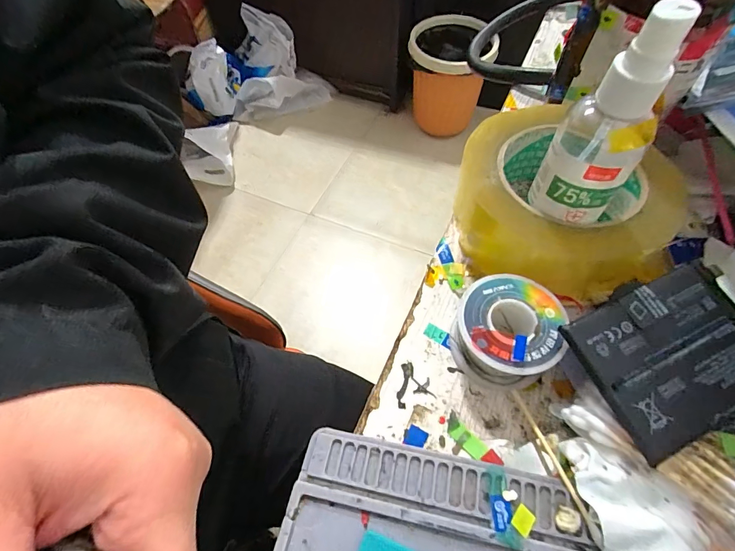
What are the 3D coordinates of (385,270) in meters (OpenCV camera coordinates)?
(0.052, -0.014, 1.135)

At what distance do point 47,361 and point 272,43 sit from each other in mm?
1498

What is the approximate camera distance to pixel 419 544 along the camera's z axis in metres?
0.170

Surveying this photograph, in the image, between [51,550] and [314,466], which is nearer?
[51,550]

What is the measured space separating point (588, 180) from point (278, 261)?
1.051 metres

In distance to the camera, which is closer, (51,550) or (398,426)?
(51,550)

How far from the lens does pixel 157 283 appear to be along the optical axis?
0.173 meters

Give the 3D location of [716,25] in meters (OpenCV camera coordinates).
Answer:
(0.188, -0.134, 0.212)

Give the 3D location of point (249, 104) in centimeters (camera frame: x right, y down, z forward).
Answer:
(-43.0, -62.6, 144.1)

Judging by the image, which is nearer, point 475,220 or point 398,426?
point 398,426

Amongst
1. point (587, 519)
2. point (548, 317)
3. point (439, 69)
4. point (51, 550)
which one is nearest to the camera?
point (51, 550)

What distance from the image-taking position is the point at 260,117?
1.501 meters

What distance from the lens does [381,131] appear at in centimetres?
152.9

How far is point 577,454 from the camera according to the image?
180mm

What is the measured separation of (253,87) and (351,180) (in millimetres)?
500

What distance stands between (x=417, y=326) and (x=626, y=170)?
129 millimetres

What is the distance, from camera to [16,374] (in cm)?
12.2

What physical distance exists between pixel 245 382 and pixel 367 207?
35.12 inches

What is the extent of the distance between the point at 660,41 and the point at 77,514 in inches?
9.86

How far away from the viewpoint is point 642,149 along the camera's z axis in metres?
0.176

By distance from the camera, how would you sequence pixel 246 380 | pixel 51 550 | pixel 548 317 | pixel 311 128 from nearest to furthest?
pixel 51 550 → pixel 548 317 → pixel 246 380 → pixel 311 128

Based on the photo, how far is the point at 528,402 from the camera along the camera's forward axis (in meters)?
0.206

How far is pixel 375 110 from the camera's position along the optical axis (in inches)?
61.74
